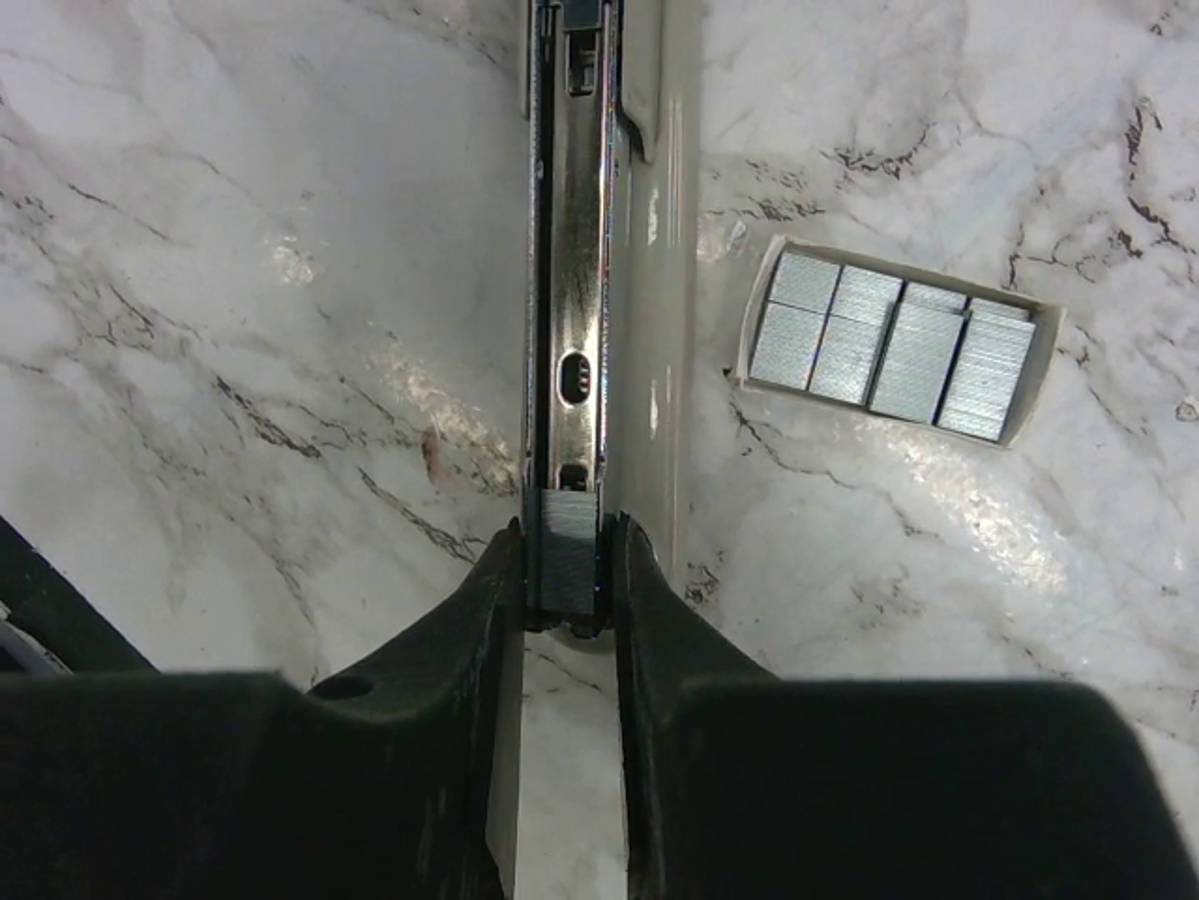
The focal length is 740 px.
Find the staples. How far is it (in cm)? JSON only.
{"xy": [898, 338], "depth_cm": 14.6}
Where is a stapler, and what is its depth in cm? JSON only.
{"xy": [566, 282], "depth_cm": 13.6}
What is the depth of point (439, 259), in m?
0.163
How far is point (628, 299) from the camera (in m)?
0.158
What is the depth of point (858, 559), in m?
0.162
